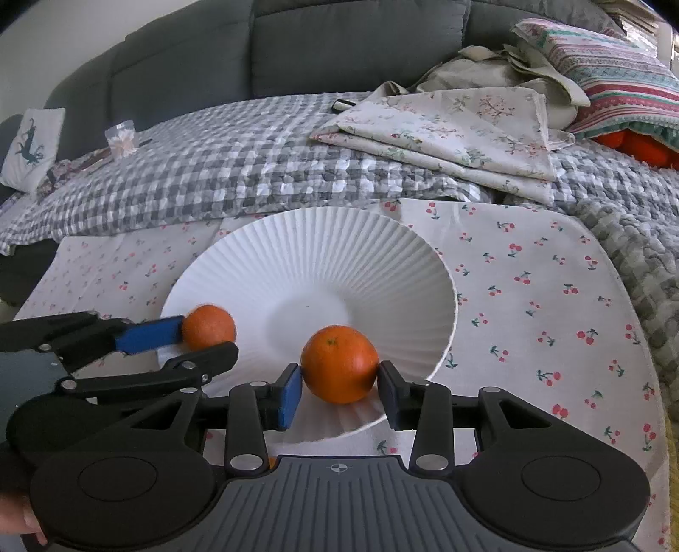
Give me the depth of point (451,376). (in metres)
0.196
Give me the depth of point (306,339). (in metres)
0.230
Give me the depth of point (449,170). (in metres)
0.315
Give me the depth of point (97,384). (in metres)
0.097
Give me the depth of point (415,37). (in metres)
0.546
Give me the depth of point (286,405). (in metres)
0.097
